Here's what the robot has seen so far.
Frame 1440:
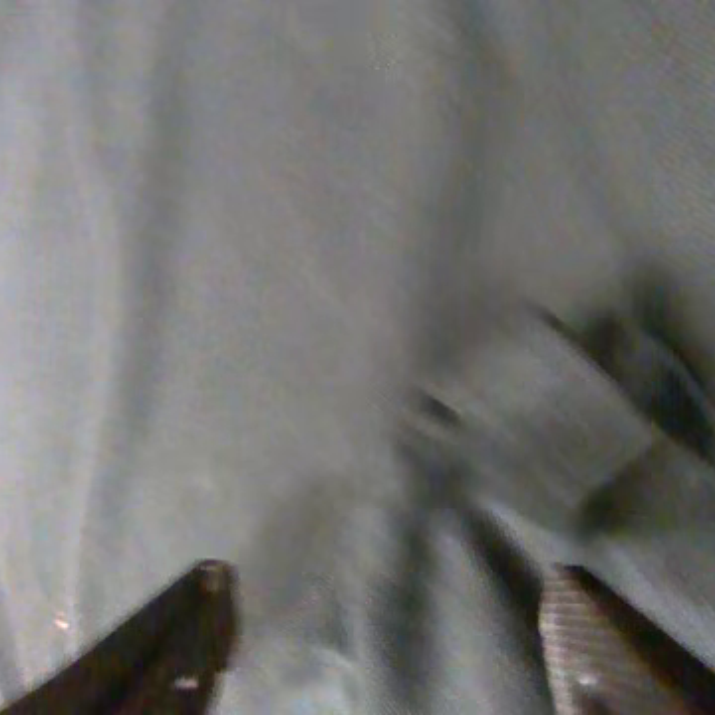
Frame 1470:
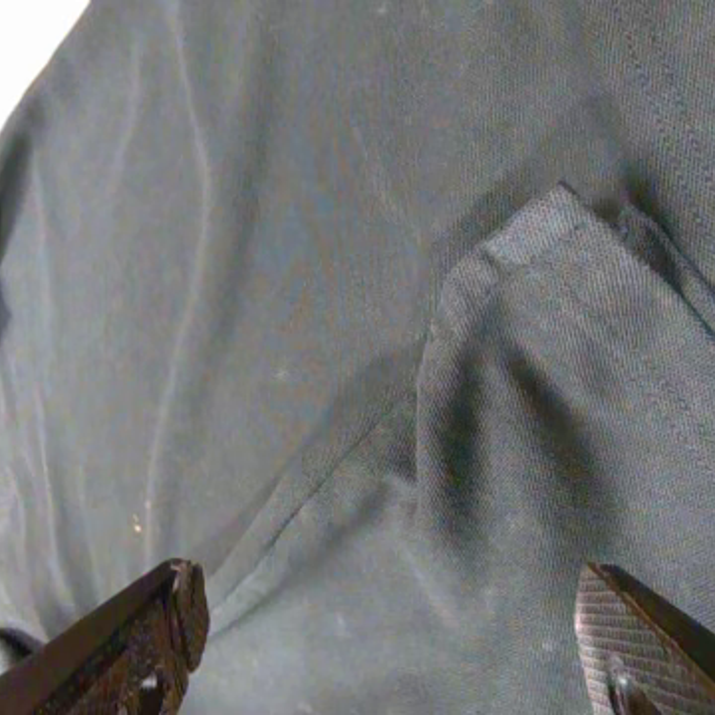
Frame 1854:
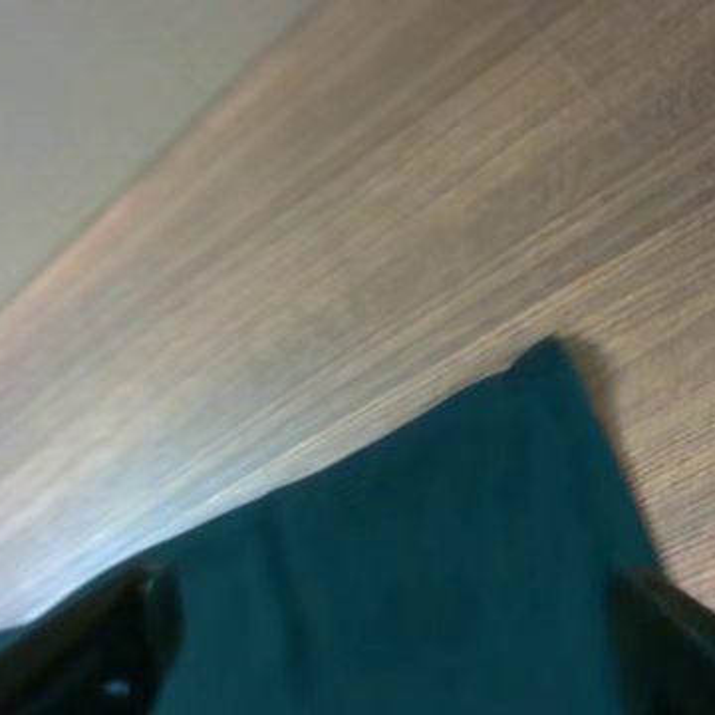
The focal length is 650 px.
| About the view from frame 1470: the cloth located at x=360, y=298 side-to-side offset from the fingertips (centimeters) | 1.0 left |
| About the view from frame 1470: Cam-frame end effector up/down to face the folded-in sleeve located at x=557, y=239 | up |
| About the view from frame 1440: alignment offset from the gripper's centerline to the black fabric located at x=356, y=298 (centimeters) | 0.8 left / 2.5 up |
